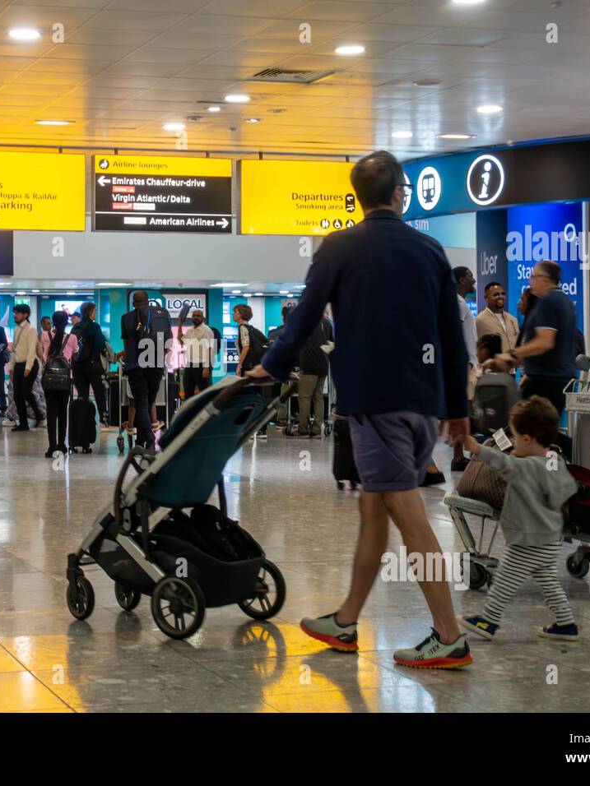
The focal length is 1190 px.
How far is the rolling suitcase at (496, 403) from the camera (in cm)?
585.2
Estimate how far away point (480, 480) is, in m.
5.672
